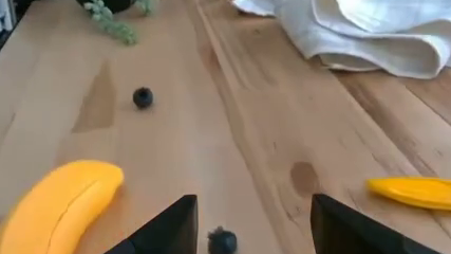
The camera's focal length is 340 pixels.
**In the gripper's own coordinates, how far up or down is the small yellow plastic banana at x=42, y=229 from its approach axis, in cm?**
3.2 centimeters down.

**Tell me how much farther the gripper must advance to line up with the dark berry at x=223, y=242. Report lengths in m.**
Approximately 0.042 meters.

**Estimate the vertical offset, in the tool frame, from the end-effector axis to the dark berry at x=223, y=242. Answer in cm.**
4.3 centimeters down.

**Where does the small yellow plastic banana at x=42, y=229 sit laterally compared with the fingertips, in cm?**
9.4 centimeters to the left.

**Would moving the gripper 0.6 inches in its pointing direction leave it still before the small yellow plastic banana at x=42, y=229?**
Yes.

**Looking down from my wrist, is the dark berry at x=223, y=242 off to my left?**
Yes.

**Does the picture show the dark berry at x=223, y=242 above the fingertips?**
No.

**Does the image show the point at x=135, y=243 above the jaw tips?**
No.

